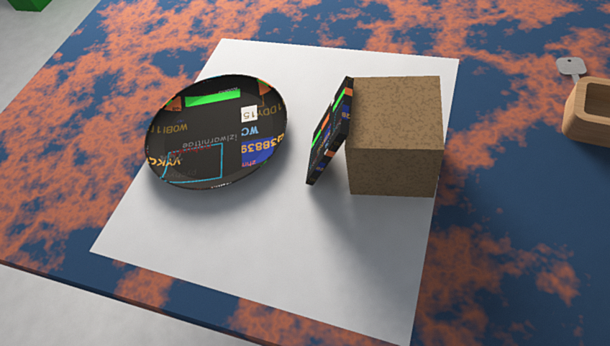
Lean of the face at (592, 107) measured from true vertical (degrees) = 90 degrees
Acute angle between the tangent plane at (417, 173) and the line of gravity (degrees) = 0 degrees
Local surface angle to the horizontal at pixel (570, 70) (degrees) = 1 degree
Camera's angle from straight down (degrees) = 35 degrees
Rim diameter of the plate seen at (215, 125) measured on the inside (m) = 0.17m
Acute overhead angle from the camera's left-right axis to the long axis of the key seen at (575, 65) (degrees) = 84 degrees
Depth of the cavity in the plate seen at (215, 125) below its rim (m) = 0.01m
